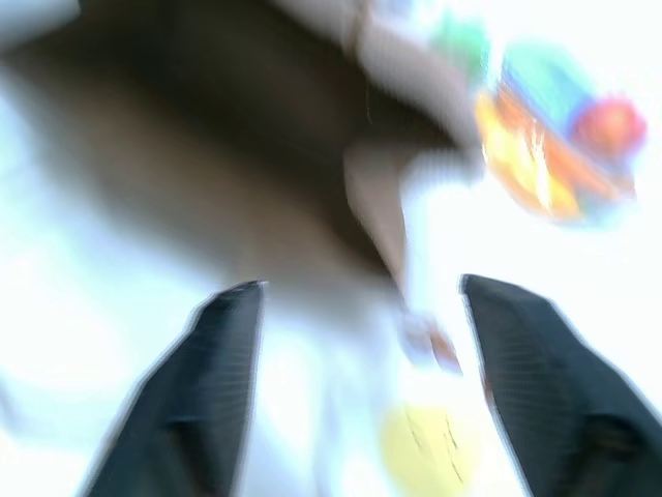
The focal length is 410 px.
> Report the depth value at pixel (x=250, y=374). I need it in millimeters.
~90 mm
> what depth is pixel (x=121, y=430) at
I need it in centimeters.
~6.0 cm
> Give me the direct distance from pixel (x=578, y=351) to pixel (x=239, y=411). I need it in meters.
~0.061 m
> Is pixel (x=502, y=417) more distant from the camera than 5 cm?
yep
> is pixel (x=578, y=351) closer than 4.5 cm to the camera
nope
